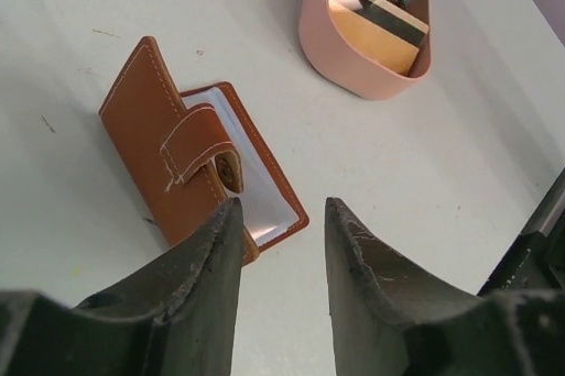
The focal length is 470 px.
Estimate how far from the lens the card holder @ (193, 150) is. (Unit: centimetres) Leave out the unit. 19.7
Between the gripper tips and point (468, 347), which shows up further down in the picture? Point (468, 347).
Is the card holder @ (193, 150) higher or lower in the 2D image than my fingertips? Higher.
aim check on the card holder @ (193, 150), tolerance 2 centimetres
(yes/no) No.
